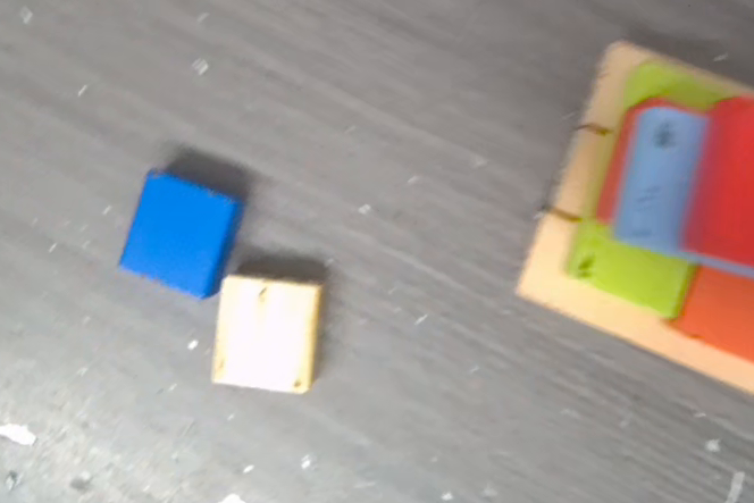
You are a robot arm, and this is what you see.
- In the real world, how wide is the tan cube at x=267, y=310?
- About 0.030 m across.
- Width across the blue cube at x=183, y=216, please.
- My estimate is 0.030 m.
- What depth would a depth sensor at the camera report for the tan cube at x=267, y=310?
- 0.229 m or so.
